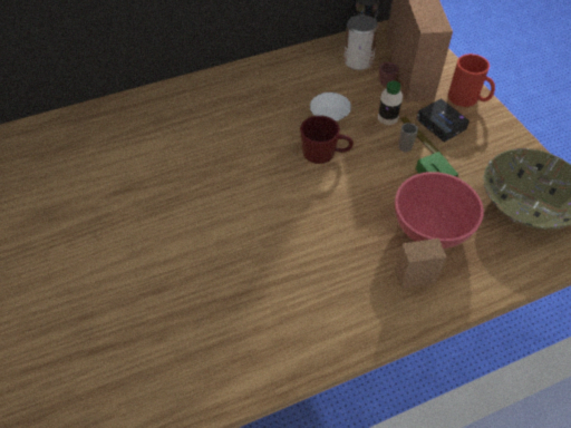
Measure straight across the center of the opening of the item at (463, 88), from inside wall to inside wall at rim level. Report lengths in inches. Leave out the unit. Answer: 2.5
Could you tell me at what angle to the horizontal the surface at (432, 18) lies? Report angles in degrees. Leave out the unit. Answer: 0
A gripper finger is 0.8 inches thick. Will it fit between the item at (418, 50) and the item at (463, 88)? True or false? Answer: true
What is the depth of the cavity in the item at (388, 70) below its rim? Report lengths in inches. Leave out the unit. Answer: 1.6
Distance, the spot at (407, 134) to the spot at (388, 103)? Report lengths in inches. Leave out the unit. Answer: 3.7
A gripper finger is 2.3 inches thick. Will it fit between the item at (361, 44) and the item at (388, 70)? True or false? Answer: false
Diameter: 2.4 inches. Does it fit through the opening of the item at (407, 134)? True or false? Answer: false
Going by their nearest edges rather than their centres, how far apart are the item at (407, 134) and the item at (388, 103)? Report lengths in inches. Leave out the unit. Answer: 2.2
